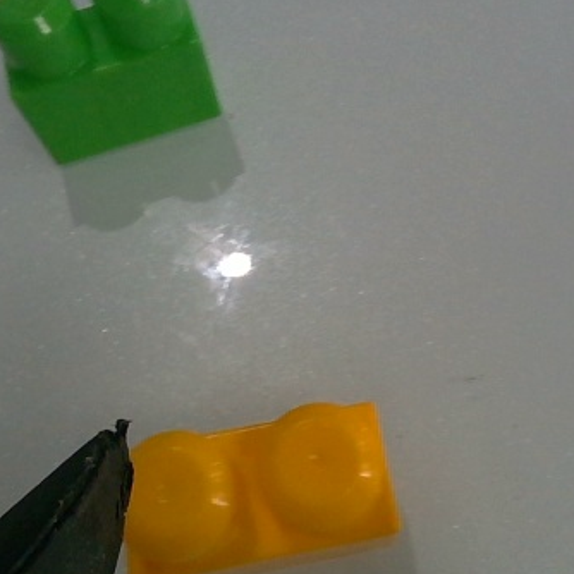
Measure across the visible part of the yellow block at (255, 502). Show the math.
Real size ~ 2.9 cm
Endpoints: (241, 428), (267, 561)
Size in the image = sqrt((267 - 241)**2 + (561 - 428)**2) = 136 px
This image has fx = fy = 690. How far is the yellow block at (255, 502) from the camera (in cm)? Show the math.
Distance = focal length * real size / size in the image = 690 * 2.9 / 136 = 14.7 cm
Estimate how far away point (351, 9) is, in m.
0.28
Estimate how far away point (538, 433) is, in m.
0.20
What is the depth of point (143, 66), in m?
0.22
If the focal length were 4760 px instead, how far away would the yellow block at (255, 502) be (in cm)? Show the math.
Distance = focal length * real size / size in the image = 4760 * 2.9 / 136 = 101.5 cm
